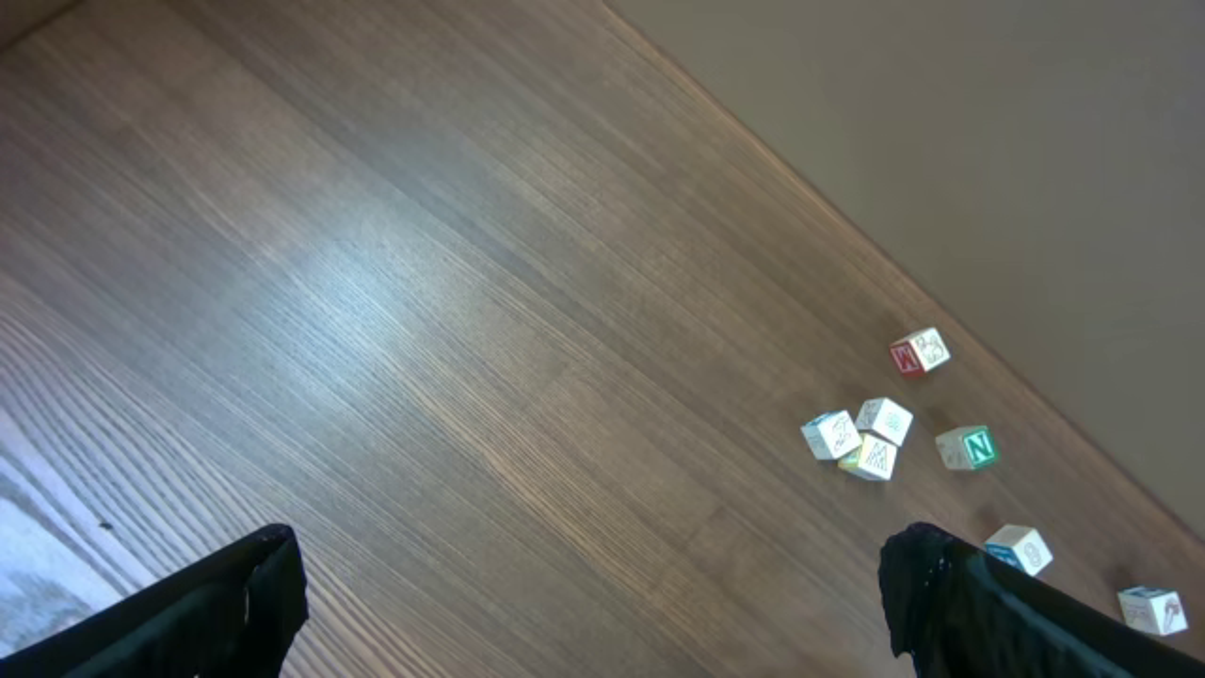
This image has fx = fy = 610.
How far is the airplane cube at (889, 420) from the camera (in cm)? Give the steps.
Actual span ≈ 4.1 cm
Edge pixels: (861, 409), (908, 428)
Apparent span = √((908 − 861)² + (428 − 409)²) = 51 px
Distance = focal length × actual span ÷ apparent span = 610 × 4.1 ÷ 51 = 49.0 cm
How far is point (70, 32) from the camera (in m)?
0.47
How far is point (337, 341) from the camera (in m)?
0.46
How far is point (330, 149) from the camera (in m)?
0.49
